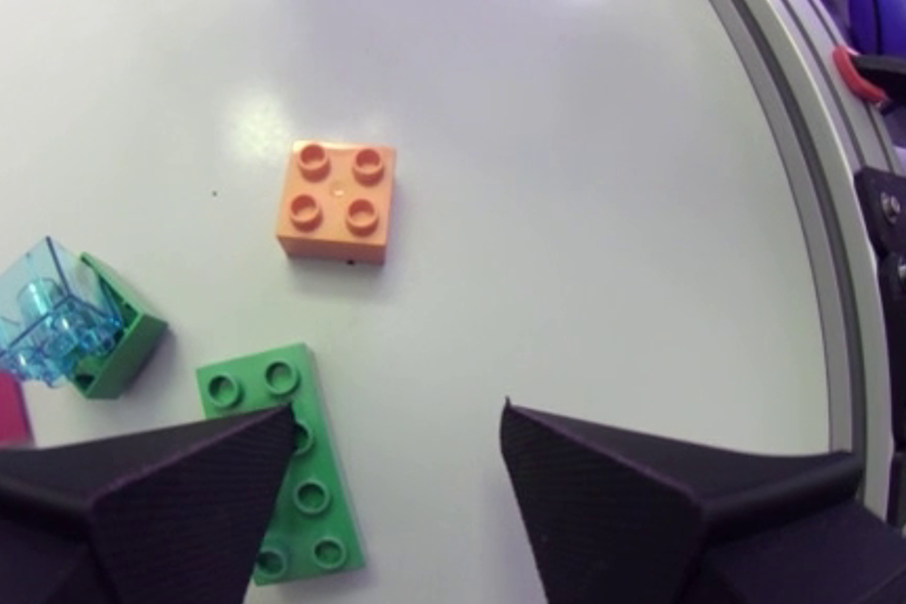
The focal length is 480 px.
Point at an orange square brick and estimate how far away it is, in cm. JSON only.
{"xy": [334, 221], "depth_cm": 12.9}
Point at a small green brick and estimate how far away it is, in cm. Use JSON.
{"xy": [311, 546], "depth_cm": 11.1}
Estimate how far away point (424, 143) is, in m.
0.157
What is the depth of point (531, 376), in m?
0.142
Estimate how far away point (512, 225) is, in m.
0.152
